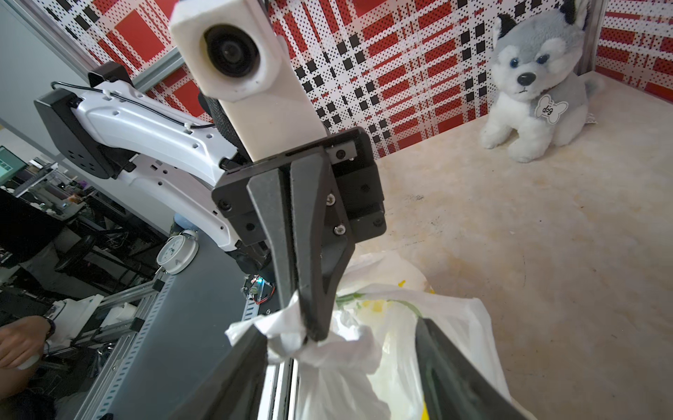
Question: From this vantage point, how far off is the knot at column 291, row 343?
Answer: 85 mm

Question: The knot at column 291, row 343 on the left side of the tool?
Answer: yes

